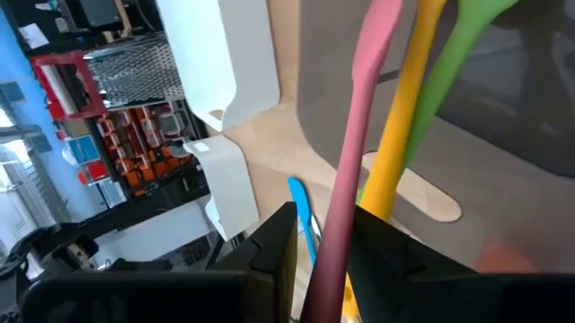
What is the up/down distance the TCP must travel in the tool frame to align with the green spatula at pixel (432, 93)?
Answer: up: 41 mm
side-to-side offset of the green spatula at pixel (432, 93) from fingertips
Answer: right: 49 mm
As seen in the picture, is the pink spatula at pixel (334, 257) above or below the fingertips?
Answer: below
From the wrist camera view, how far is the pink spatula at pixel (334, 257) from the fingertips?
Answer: 33 mm
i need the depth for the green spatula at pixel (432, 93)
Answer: 119 mm
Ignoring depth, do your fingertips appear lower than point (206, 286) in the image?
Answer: no
